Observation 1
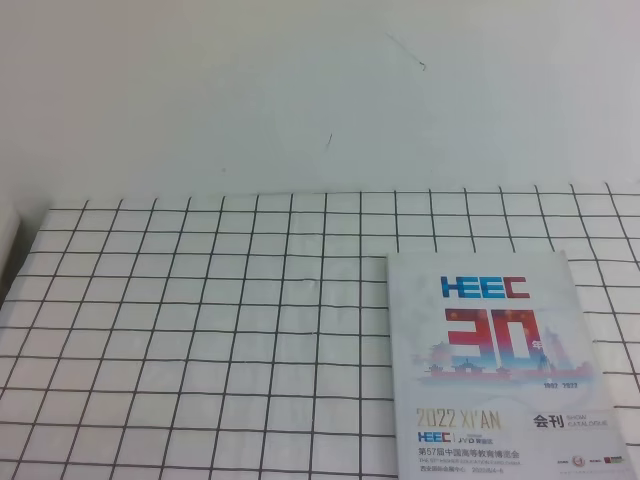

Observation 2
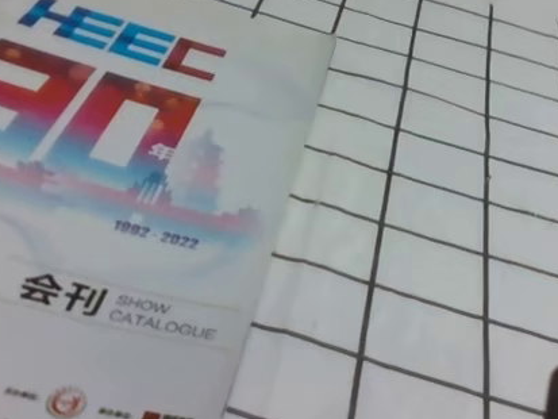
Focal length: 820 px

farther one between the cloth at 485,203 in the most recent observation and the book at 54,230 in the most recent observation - the cloth
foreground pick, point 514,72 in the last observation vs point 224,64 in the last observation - point 224,64 in the last observation
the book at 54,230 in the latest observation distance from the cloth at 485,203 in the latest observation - 8.0 in
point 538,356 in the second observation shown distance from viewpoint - 12.8 in
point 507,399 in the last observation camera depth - 12.0 in
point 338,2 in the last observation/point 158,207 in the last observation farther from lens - point 338,2 in the last observation
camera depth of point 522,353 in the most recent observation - 12.7 in
